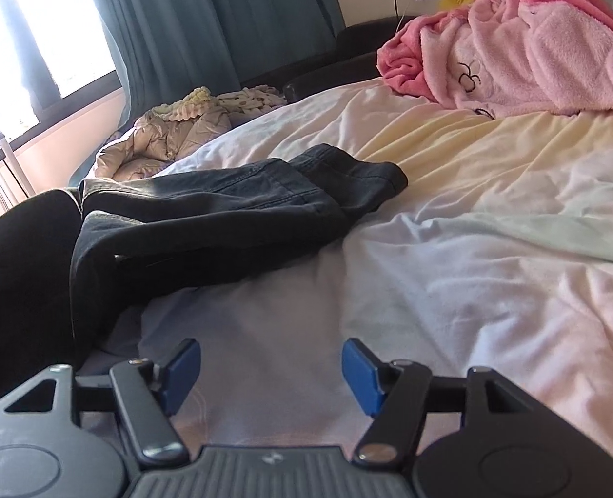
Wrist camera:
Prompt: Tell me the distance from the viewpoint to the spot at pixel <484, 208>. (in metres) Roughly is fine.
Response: Approximately 0.29 m.

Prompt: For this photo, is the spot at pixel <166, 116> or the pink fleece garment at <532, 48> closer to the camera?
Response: The pink fleece garment at <532, 48> is closer to the camera.

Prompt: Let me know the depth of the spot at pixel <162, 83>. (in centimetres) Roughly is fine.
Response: Looks like 143 cm.

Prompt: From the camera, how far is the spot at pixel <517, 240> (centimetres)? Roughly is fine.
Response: I'd say 24 cm.

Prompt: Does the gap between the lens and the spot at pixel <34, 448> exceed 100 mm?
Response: No.

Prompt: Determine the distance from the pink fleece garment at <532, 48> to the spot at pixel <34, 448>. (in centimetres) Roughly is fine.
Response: Around 59 cm, point to point.

